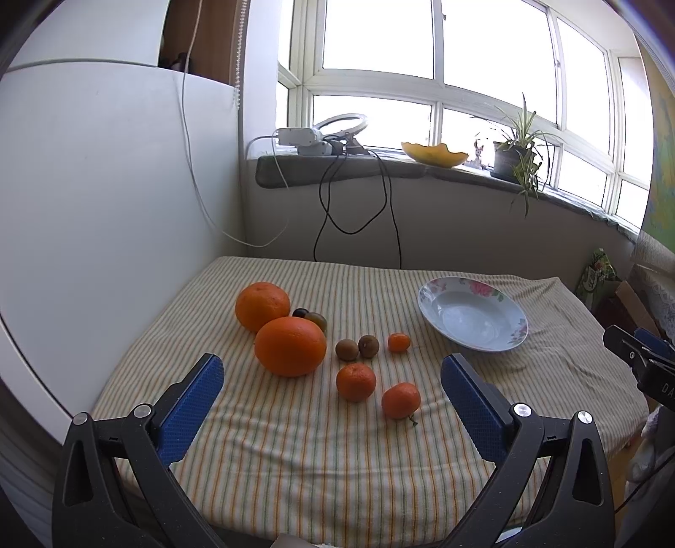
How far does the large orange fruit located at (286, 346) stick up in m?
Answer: 0.057
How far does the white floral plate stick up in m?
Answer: 0.026
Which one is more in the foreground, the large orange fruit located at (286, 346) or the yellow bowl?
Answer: large orange fruit
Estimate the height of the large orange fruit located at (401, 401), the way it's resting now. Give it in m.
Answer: 0.034
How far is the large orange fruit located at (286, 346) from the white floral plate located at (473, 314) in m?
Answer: 0.291
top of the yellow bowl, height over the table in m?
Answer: 0.241
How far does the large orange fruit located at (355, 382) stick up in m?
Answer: 0.031
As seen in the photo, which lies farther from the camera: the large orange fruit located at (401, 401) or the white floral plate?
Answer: white floral plate
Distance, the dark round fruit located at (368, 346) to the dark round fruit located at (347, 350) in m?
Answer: 0.026
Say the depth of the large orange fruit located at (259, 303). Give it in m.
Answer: 0.307
